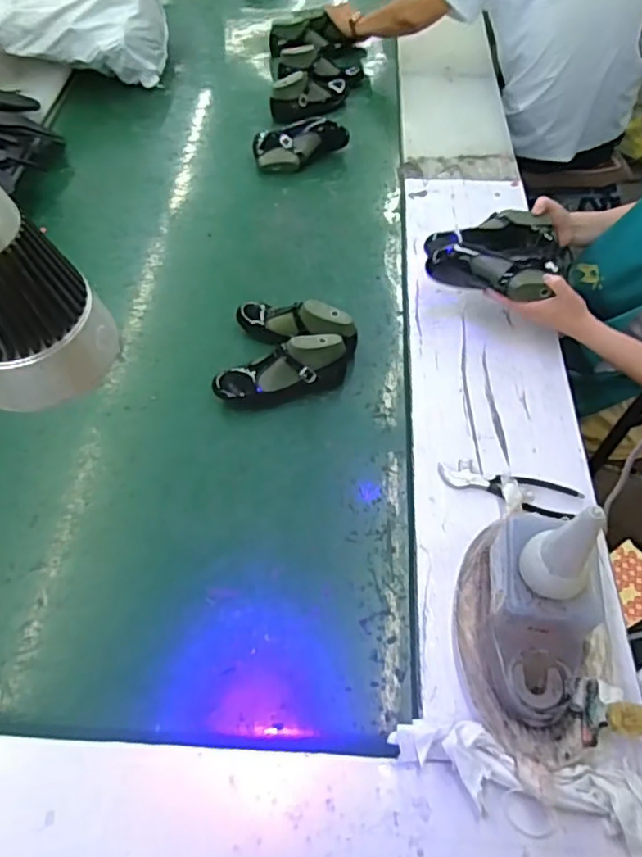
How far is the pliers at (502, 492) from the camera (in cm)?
85.4
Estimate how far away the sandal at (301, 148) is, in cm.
143.2
